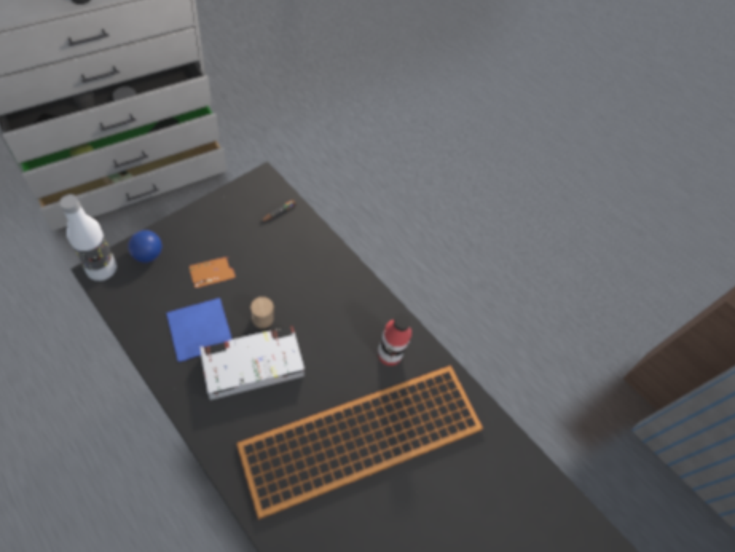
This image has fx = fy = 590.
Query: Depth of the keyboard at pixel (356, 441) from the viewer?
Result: approx. 1.094 m
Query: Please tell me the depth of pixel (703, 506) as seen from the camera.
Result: approx. 1.960 m
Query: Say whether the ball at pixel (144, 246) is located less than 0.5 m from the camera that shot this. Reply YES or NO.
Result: NO
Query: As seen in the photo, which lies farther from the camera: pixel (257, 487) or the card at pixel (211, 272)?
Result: the card at pixel (211, 272)
